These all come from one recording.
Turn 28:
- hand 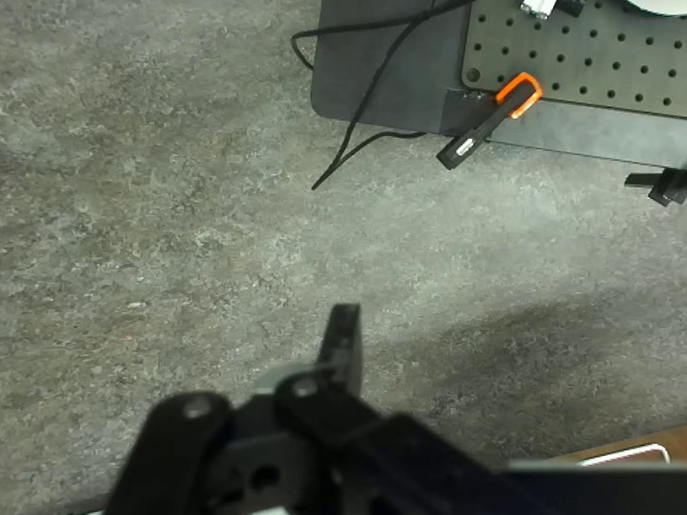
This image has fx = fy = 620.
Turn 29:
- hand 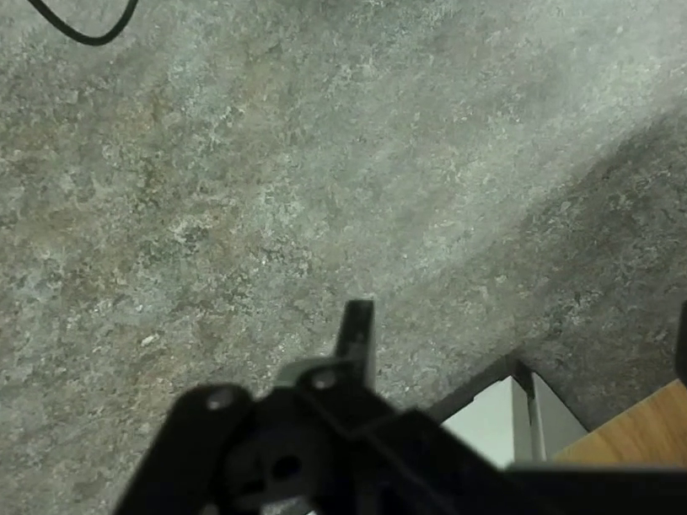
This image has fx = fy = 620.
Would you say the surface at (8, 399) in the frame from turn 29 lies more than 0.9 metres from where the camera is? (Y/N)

Y

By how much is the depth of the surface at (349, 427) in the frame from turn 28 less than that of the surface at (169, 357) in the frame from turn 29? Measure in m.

1.15 metres

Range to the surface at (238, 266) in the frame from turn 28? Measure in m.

1.48 metres

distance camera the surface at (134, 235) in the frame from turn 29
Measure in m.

1.20 metres

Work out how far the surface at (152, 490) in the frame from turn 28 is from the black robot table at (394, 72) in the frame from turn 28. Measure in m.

0.55 metres

